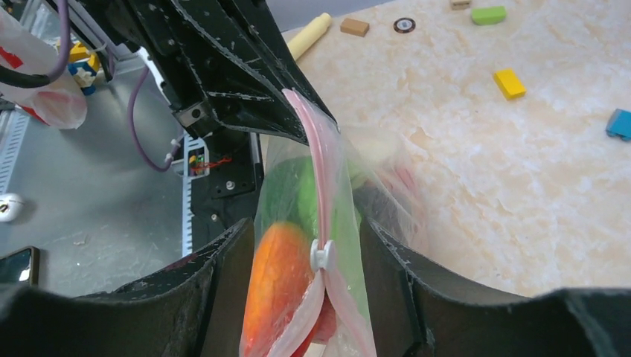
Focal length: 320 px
I want to know how far pixel 501,216 is from the camera. Measure in inches. Format: JSON
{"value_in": 16.1}
I want to know how far pixel 267,125 is from the camera. Measure in inches. Format: JSON
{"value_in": 7.5}
I want to know how far pixel 547,101 is from the camera. Measure in inches. Format: JSON
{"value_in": 18.6}
I want to know how far pixel 552,39 is from the camera. Measure in inches. Format: JSON
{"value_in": 20.6}
I want to know how far pixel 377,85 is from the camera. Measure in inches. Format: JSON
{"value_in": 21.3}
I want to know how far pixel 18,240 is from the camera. Measure in inches. Format: JSON
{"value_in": 20.4}
Compute the depth of pixel 492,137 in camera coordinates. Measure in inches. Format: JSON
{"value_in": 18.1}
